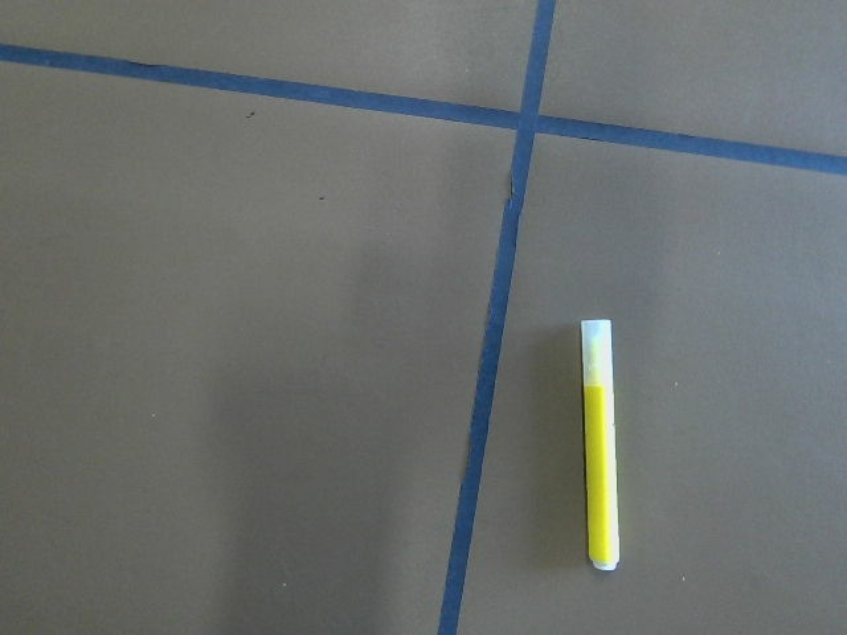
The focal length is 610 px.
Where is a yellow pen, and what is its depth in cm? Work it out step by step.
Location: (601, 449)
Opposite edges: (595, 320), (604, 570)
Apparent span = sqrt((604 - 595)^2 + (570 - 320)^2) = 250 px
True span ≈ 13.4 cm
Depth = focal length * true span / apparent span = 610 * 13.4 / 250 = 32.7 cm
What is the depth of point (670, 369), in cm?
33.8
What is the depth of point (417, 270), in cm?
34.8
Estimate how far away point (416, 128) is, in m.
0.35
